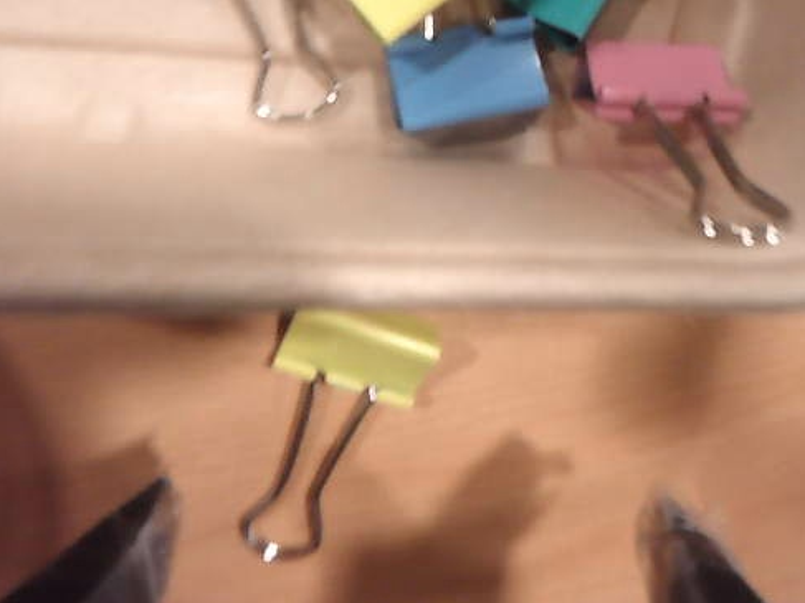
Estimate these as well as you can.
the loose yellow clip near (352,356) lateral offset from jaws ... left by 14 mm
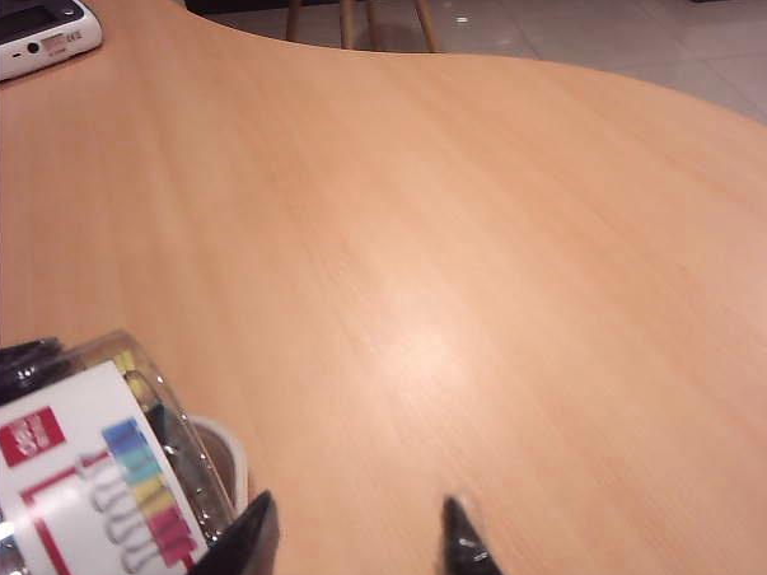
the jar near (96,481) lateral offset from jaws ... left by 76 mm
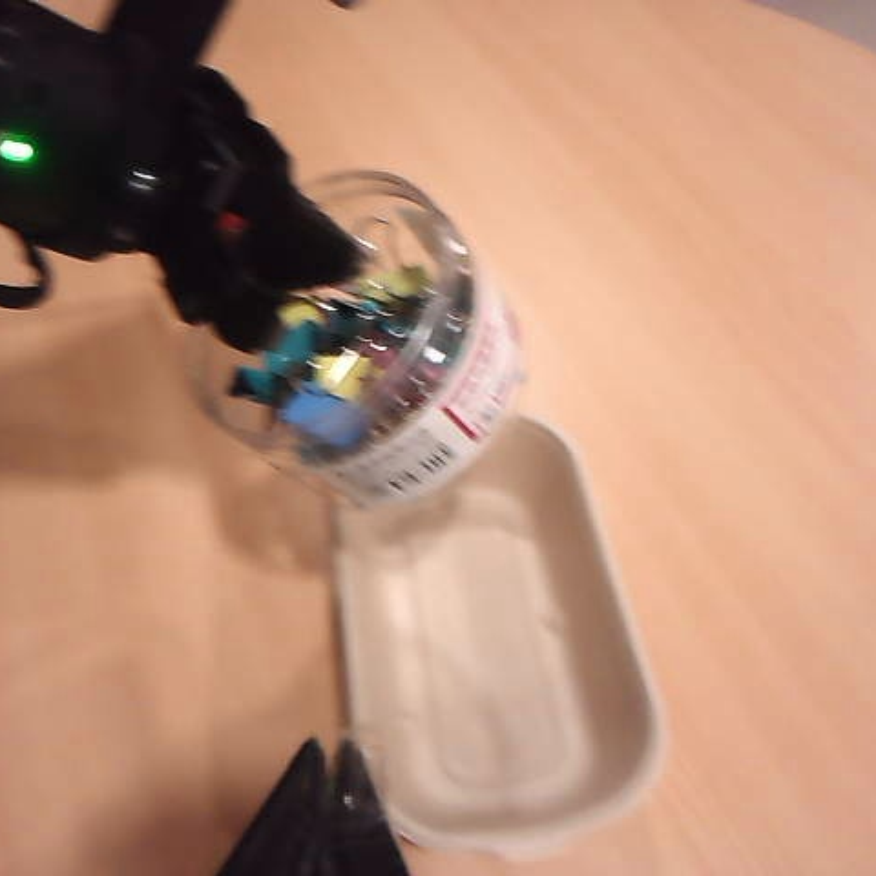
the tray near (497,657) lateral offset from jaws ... right by 49 mm
